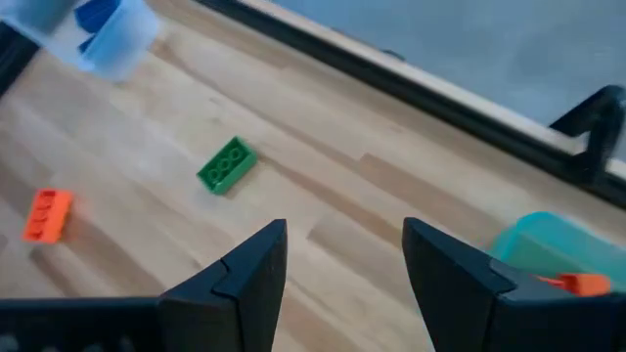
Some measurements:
The real-world width of the green block at (233, 160) is close to 0.039 m.
A gripper closing on the orange block at (53, 199) needs an opening of about 0.039 m.
The distance between the lens and the orange block at (53, 199) is 0.387 m.
The longest measurement of the orange block at (53, 199) is around 0.063 m.
Tip to tip, the green block at (233, 160) measures about 0.066 m.
